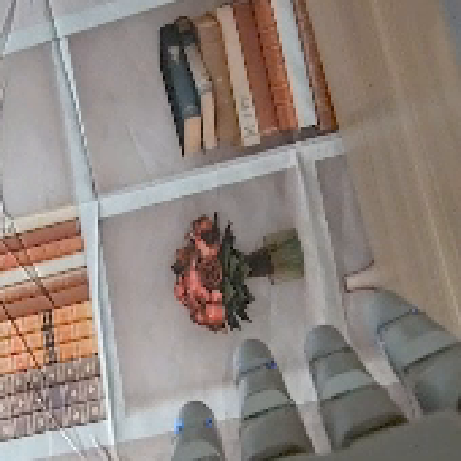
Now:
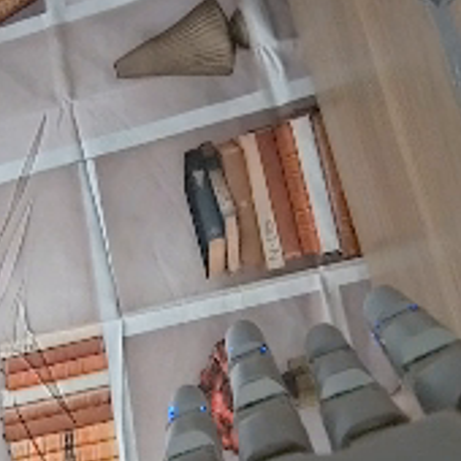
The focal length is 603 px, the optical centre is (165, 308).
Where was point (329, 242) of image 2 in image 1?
[306, 117]
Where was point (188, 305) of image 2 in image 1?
[163, 185]
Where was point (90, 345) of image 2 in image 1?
[66, 228]
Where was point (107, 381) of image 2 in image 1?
[84, 262]
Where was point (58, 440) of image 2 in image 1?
[37, 321]
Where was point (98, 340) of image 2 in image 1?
[75, 222]
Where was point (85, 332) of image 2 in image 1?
[61, 214]
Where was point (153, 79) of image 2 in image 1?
out of view
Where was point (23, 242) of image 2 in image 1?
out of view
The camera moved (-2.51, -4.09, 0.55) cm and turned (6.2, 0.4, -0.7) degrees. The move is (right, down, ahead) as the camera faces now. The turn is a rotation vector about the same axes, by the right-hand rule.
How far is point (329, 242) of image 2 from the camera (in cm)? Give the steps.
Match in image 1: (306, 117)
Lens distortion: small, but non-square pixels can throw off triangulation
Depth: about 54.5 cm
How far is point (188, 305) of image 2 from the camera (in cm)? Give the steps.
Match in image 1: (163, 185)
Lens distortion: small, but non-square pixels can throw off triangulation
Depth: about 55.4 cm
